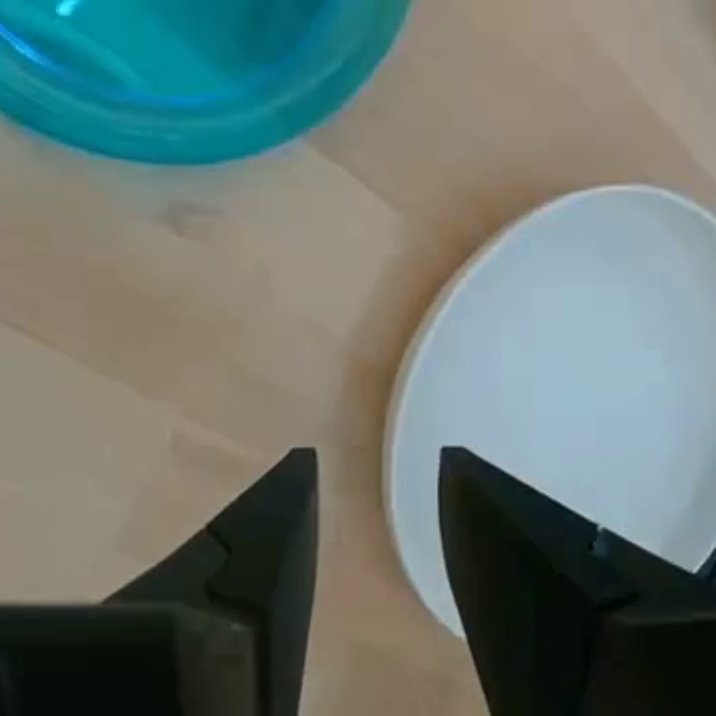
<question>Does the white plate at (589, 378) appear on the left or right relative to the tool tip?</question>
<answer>It's right for the white plate at (589, 378).</answer>
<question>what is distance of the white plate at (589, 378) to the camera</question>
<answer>27.7 cm.</answer>
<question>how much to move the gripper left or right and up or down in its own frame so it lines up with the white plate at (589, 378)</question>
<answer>You'd move 10.8 cm right and 4.8 cm down.</answer>
